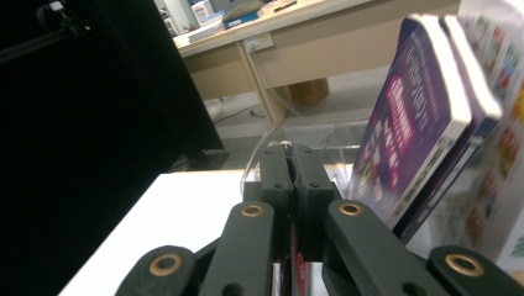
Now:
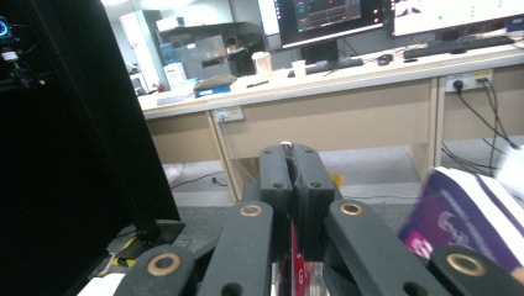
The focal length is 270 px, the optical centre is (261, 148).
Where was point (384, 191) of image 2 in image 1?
hidden
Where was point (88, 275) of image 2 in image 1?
hidden
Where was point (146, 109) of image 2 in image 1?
[180, 47]
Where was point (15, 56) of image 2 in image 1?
[61, 5]
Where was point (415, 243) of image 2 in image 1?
[394, 85]
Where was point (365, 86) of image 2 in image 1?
out of view
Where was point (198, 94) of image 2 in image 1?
[227, 25]
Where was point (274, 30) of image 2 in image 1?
out of view
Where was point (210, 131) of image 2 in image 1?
[243, 62]
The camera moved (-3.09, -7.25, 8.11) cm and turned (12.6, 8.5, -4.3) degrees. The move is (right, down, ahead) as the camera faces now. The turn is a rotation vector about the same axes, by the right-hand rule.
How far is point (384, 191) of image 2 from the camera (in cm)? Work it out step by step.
Match in image 1: hidden, so can't triangulate
Estimated depth ≈ 157.6 cm
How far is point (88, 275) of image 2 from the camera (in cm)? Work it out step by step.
Match in image 1: hidden, so can't triangulate
Estimated depth ≈ 133.6 cm
